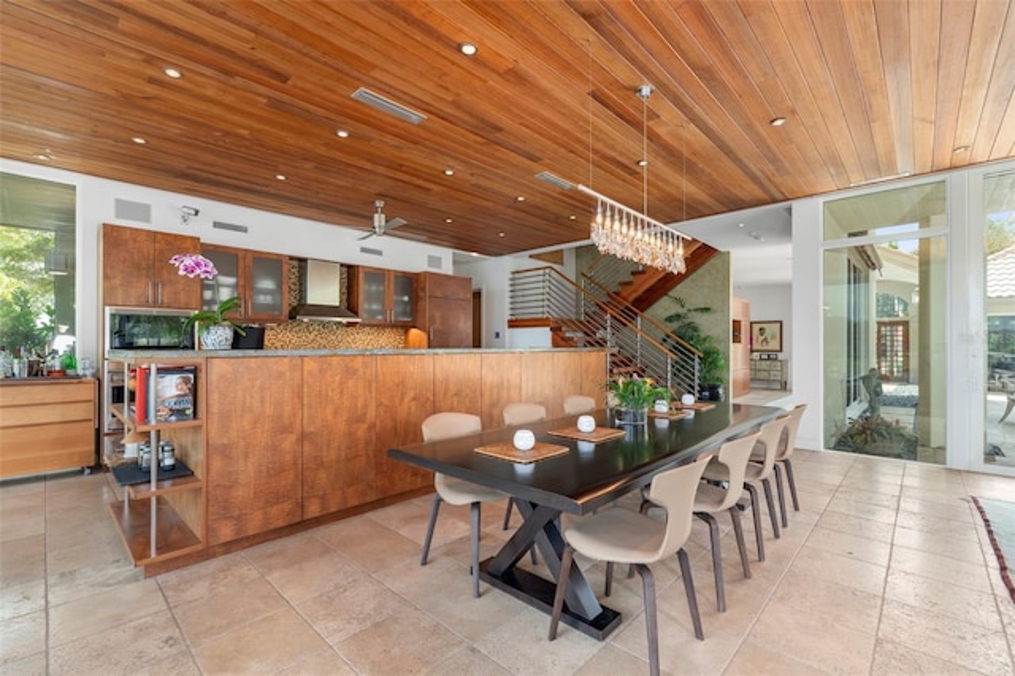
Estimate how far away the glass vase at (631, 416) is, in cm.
296.9
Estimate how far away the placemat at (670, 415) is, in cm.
344.5
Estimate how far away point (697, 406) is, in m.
3.895
